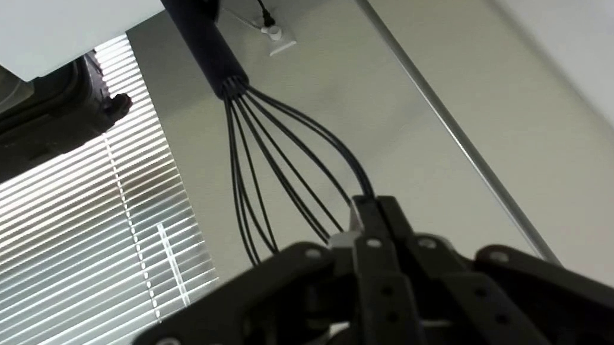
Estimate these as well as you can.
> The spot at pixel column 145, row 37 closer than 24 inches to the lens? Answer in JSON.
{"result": false}
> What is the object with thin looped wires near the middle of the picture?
It is a black whisk.
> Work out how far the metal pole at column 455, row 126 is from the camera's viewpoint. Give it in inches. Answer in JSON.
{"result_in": 22.8}
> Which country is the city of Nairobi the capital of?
Nairobi is the capital of Kenya.
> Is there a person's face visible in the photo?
No, there is no face visible in the photo.
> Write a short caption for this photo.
Black kitchen utensil seen from a robot's gripper
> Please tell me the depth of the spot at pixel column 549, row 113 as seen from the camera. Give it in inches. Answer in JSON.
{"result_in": 35.5}
